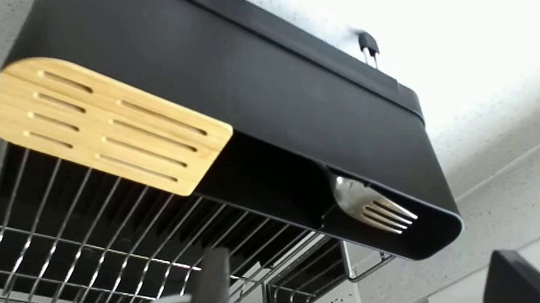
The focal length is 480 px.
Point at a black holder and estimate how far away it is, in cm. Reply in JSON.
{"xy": [250, 82], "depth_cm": 28.3}
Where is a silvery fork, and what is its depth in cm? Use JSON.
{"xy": [371, 203], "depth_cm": 31.1}
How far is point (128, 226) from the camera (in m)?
0.479
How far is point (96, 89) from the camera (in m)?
0.221
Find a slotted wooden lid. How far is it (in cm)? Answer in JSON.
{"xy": [109, 124], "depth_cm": 23.7}
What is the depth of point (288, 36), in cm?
34.6
